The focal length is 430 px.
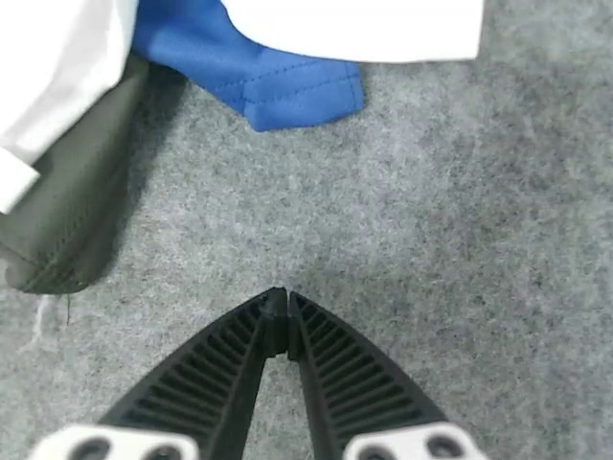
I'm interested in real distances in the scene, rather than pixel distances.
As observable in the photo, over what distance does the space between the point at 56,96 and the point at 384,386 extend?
0.120 meters

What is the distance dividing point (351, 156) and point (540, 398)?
0.096m

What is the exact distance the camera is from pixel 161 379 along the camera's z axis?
8.9 centimetres

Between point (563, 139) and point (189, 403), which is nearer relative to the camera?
point (189, 403)

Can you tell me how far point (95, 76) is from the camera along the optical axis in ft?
0.420

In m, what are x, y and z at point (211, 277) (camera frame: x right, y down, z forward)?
(-0.033, 0.015, 0.138)

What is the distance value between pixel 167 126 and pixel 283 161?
40mm

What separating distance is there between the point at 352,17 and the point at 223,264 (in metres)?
0.086

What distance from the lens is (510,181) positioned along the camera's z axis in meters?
0.141

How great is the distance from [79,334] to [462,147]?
136 mm

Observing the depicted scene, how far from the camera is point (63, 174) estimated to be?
12.8 centimetres

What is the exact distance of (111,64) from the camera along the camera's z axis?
128mm

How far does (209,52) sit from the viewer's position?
13.1 centimetres

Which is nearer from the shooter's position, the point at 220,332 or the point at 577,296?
the point at 220,332

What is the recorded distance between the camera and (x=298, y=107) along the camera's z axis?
0.137 meters

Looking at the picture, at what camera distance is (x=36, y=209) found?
0.411ft

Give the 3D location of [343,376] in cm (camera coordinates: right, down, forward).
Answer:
(0.6, 3.1, 9.3)

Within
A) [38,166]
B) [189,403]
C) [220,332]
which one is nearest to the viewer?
[189,403]

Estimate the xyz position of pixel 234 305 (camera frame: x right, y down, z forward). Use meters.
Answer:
(-0.026, 0.024, 0.137)

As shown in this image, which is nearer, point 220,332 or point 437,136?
point 220,332

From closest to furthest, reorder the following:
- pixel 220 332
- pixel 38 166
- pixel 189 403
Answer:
pixel 189 403 → pixel 220 332 → pixel 38 166

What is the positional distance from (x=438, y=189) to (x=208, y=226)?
7.6cm

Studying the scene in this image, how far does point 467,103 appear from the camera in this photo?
14.4 centimetres
